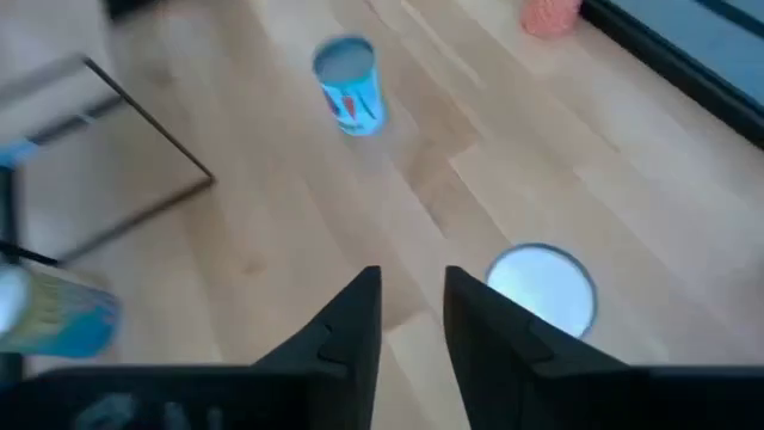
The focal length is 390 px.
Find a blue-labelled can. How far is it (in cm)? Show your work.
Pixel: (343, 59)
Endpoints: (339, 37), (358, 135)
Span in the image = sqrt((358 - 339)**2 + (135 - 37)**2) = 100 px
True span ~ 9.8 cm
Distance = focal length * true span / span in the image = 390 * 9.8 / 100 = 38.2 cm
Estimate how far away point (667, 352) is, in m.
0.290
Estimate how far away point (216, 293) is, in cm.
38.0
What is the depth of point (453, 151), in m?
0.397
